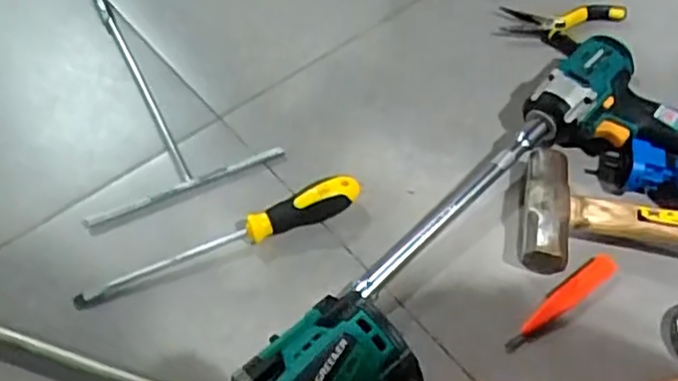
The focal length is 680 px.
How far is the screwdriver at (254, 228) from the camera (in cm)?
57.6
